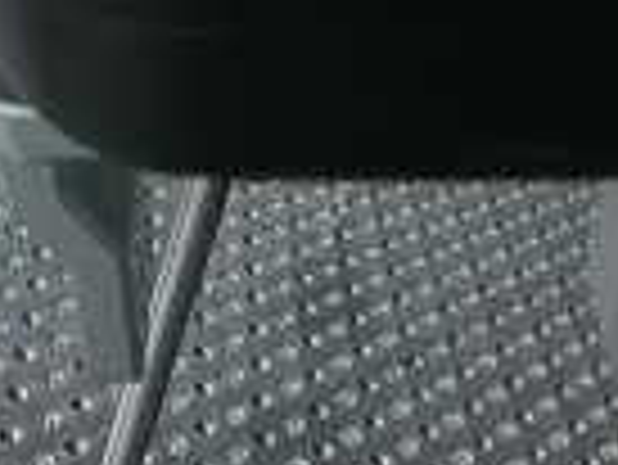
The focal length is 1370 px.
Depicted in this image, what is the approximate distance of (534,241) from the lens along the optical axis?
0.611 m

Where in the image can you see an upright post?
(151, 376)

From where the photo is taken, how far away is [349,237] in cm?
56.7

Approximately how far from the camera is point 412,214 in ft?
1.966

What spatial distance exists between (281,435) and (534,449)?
96 mm

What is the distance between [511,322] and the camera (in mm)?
548

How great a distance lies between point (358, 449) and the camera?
45.0cm

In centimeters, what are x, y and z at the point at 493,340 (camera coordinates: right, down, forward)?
(7.2, 4.2, 53.3)

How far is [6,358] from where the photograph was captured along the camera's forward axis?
435mm

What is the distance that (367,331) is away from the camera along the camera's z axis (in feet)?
1.677

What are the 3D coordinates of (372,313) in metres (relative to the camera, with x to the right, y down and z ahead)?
(0.024, 0.031, 0.522)

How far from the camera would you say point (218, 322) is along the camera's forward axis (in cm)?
48.8

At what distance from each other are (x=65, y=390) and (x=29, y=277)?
0.202 ft
